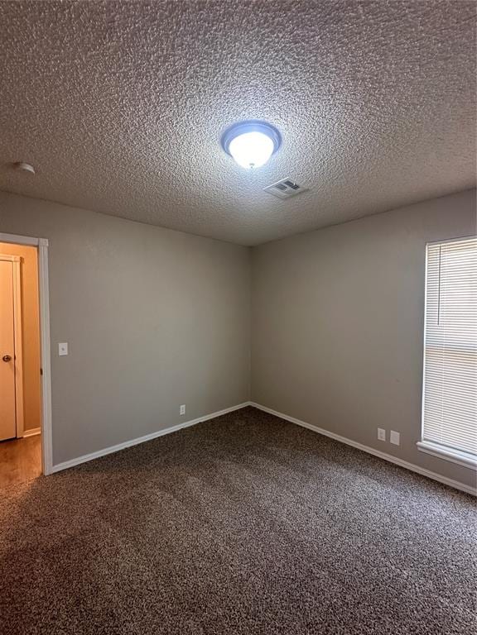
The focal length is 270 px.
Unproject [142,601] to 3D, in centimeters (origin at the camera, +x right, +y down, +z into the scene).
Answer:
(-50, 147, 142)

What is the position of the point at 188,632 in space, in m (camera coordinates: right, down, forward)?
(-0.24, 1.48, 1.29)

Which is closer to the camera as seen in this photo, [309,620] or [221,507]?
[309,620]

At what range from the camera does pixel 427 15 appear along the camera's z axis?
0.93 metres

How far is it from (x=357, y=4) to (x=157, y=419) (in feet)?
11.7

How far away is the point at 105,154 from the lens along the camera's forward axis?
176cm

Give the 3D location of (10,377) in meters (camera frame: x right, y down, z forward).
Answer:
(-2.76, 0.73, 3.31)

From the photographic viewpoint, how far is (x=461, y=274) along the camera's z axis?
231cm

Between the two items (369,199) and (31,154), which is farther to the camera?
(369,199)

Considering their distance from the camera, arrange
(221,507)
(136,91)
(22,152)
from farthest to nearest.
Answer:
(221,507), (22,152), (136,91)

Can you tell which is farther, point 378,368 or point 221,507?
point 378,368

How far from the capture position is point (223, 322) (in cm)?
395

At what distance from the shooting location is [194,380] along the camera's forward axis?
363 centimetres

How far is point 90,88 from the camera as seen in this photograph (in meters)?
1.23

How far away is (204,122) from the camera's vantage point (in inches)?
57.3

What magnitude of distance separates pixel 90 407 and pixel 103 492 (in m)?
0.84

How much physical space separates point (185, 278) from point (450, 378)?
9.73 feet

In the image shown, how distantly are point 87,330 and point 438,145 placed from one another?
3177 mm

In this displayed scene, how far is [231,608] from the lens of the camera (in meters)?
1.39

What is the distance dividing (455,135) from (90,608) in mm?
3204

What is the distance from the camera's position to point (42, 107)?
4.40ft

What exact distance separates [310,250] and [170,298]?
1.85 m

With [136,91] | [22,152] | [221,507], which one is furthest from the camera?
[221,507]
